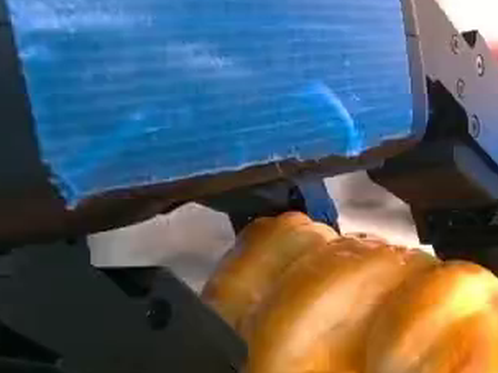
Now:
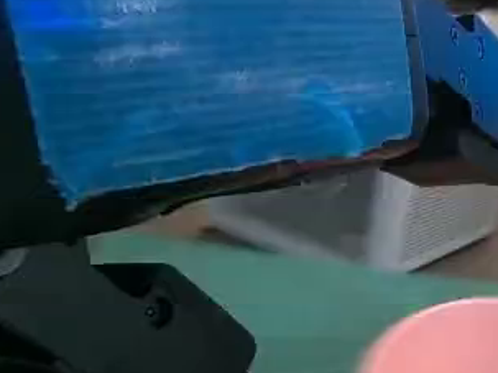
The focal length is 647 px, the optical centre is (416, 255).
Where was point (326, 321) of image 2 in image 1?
out of view
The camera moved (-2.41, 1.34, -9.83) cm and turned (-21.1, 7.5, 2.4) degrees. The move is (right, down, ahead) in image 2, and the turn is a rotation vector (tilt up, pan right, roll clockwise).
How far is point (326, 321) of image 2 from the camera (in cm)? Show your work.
Match in image 1: out of view, so can't triangulate
Depth ≈ 48.0 cm
